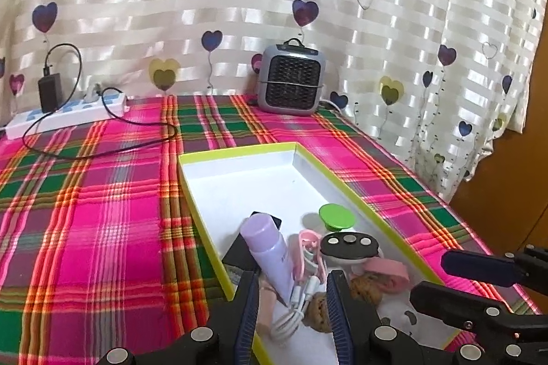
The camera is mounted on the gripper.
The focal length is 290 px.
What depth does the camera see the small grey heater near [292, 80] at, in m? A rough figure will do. Approximately 0.48 m.
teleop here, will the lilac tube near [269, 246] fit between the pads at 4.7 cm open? Yes
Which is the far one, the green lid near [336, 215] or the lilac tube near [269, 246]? The green lid, by depth.
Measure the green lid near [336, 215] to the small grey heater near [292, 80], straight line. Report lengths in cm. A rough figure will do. 33 cm
